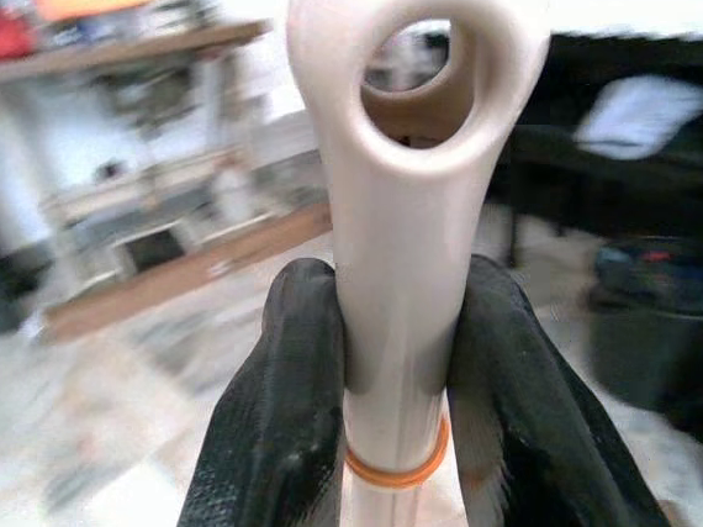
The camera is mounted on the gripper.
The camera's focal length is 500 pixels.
How far away does point x=669, y=341 sit from the point where this was shot? Roughly is fine. About 86 centimeters from the camera.
How far away does point x=654, y=119 sit from the point where this was shot? Roughly is fine. About 96 centimeters from the camera.
How far away does point x=387, y=344 sit from the point where this was shot? Roughly is fine. About 8 centimeters from the camera.
How far away does point x=378, y=137 sit from the point where this was shot? Roughly is fine. About 6 centimeters from the camera.
How far away does point x=635, y=331 sit from the point where this was shot? Roughly is fine. About 89 centimeters from the camera.
How far away does point x=320, y=301 sit from the point where this was shot? Roughly is fine. About 8 centimeters from the camera.
Please tell me the depth of point x=366, y=516 as seen from the camera. Roughly is fine. Maybe 12 centimeters.
Calculate the distance from point x=378, y=137 to point x=320, y=301. Roughly is fine. Roughly 3 centimeters.
